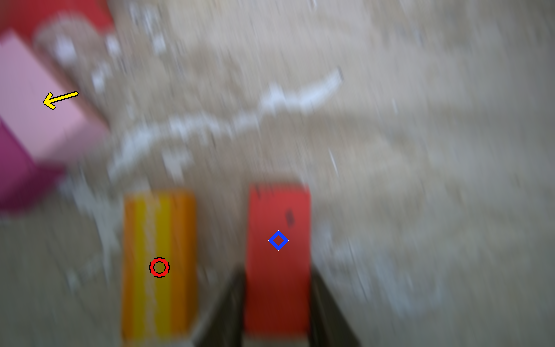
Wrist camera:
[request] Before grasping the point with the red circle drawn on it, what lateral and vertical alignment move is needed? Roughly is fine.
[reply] Left 5 centimetres and up 1 centimetre
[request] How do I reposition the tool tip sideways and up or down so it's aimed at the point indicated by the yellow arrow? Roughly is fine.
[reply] Left 11 centimetres and up 7 centimetres
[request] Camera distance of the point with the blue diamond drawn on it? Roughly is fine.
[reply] 9 centimetres
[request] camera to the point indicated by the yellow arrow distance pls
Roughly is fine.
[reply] 9 centimetres
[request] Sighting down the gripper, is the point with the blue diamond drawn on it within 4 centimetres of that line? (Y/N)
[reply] Y
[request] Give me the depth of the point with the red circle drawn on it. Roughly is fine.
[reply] 9 centimetres
